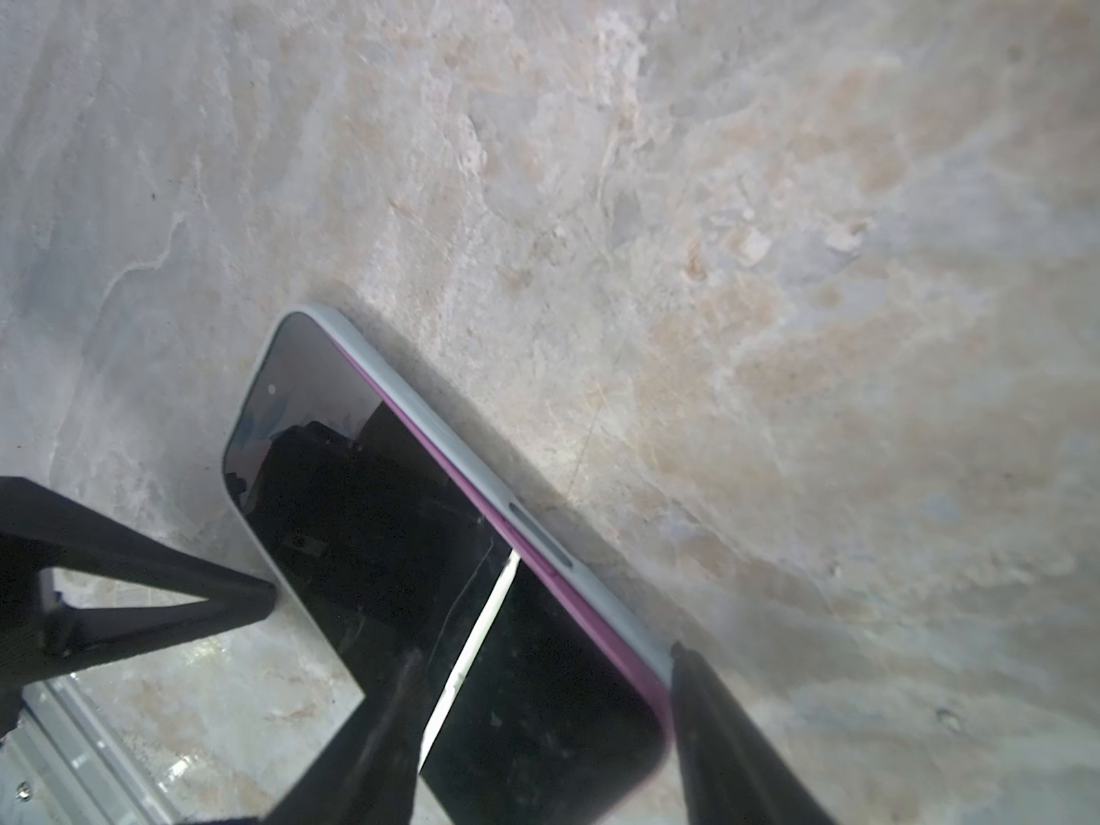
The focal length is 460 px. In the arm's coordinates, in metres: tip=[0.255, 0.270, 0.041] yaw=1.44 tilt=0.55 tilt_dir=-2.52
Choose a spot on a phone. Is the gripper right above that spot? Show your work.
Phone: pixel (392, 531)
Spot straight below the gripper: (574, 629)
Gap right in the picture: about -0.056 m
Gap up in the picture: about 0.016 m
Picture right, in the arm's axes = (cos(yaw), sin(yaw)) = (cos(1.44), sin(1.44)) = (0.130, 0.991)
Picture up, in the arm's axes = (-sin(yaw), cos(yaw)) = (-0.991, 0.130)
Move = gap right * picture right + gap up * picture up = -0.056 * (0.130, 0.991) + 0.016 * (-0.991, 0.130) = (-0.023, -0.053) m
Goal = tip + move = (0.255, 0.270) + (-0.023, -0.053) = (0.232, 0.217) m
Length of the move = sqrt((-0.023)^2 + (-0.053)^2) = 0.058 m
Lined up (within 0.02 m)? 0.058 >= 0.02, so no
